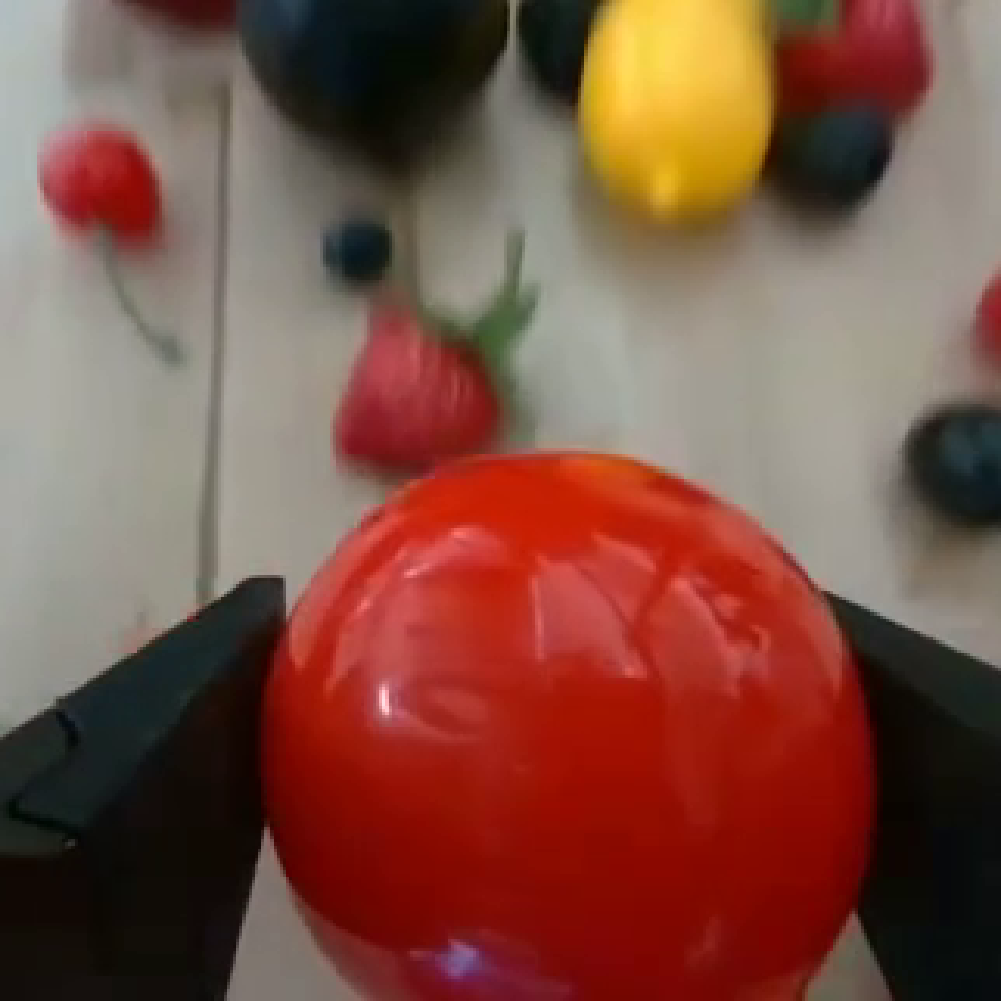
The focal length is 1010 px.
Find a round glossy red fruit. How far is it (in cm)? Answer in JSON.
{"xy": [570, 725], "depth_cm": 7.2}
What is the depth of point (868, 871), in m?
0.085
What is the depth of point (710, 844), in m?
0.071
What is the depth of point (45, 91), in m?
0.247
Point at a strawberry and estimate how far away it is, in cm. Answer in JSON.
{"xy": [424, 405], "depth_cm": 18.3}
